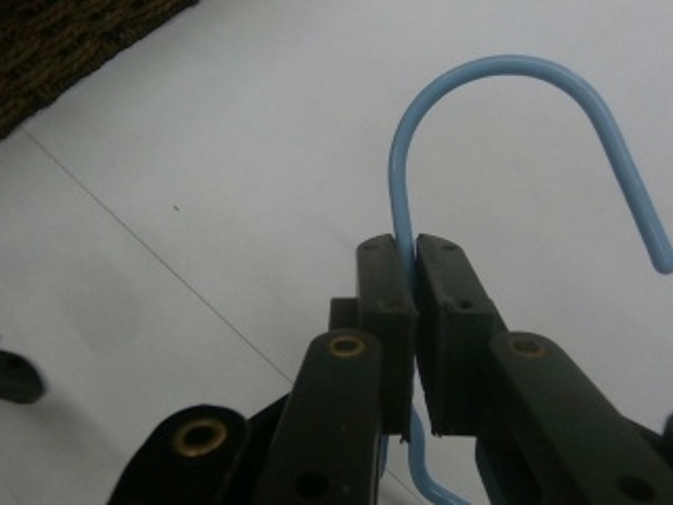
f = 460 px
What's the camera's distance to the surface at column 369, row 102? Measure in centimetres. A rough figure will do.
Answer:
About 22 cm
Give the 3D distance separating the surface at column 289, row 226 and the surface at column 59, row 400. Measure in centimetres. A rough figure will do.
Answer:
About 11 cm
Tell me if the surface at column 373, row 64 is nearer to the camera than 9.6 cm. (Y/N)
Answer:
N
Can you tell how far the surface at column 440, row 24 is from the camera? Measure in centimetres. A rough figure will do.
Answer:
About 24 cm
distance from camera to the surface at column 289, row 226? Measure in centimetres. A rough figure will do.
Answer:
About 20 cm
